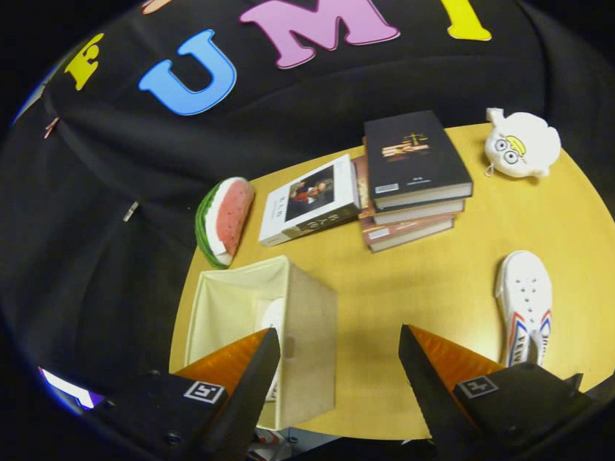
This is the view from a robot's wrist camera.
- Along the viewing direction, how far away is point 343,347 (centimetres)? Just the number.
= 37.1
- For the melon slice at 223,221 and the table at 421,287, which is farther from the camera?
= melon slice
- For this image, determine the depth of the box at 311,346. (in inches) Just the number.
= 12.1
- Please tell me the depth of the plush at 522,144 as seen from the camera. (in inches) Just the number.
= 11.9
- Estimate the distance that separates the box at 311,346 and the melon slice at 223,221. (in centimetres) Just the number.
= 44.2
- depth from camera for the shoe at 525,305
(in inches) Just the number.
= 8.2
